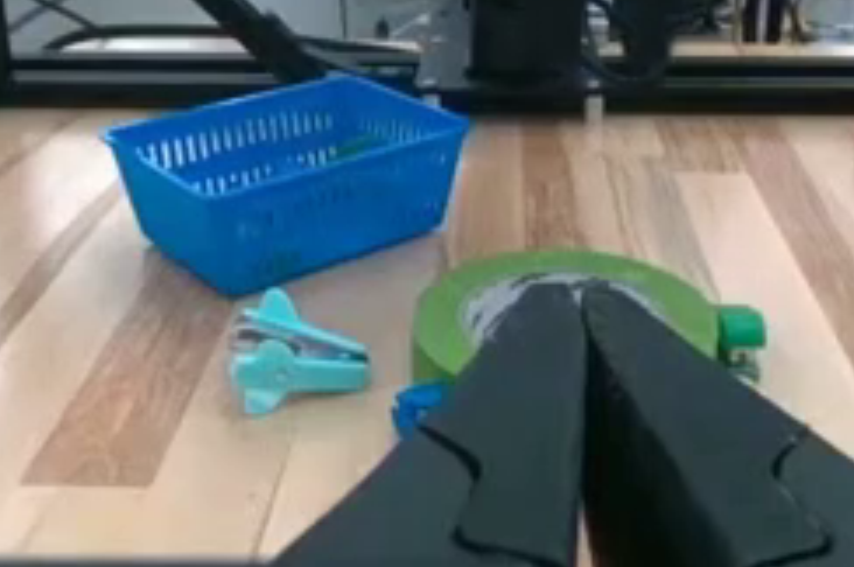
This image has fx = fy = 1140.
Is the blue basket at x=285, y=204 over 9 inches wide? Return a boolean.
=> False
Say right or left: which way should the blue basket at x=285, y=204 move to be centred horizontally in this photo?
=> right
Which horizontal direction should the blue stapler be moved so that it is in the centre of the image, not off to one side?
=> right
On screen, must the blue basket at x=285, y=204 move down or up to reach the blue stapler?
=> down
